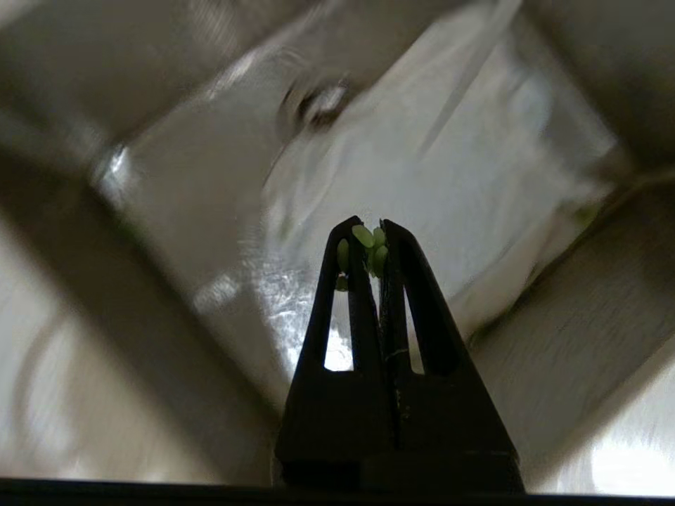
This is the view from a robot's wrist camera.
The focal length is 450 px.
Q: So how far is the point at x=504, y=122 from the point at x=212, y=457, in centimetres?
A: 43.5
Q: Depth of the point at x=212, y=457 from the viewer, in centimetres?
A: 25.5
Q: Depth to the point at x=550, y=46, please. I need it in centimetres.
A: 52.2
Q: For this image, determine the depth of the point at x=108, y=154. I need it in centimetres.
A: 43.9
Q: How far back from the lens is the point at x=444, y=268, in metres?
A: 0.480
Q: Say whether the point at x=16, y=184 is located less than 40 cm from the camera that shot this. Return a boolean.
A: True
